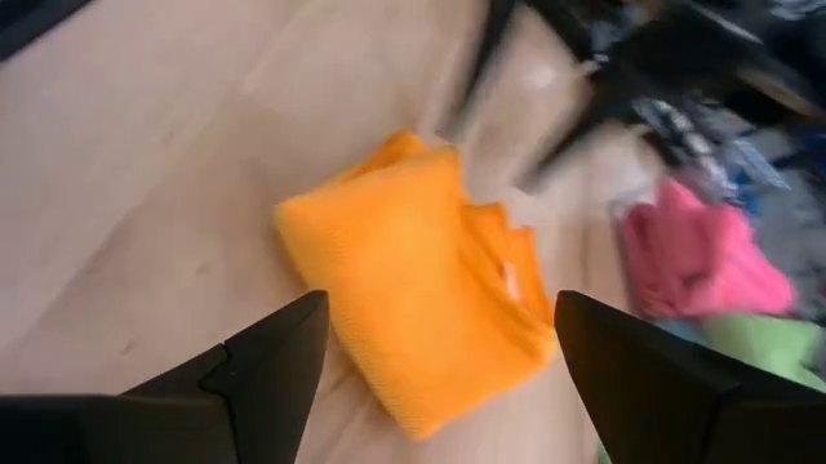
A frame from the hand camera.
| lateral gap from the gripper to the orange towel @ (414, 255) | 0.3 inches left |
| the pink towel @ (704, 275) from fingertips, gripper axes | 8.3 inches right, 3.3 inches down, 7.4 inches forward |
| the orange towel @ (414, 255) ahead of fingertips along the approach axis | 2.8 inches |
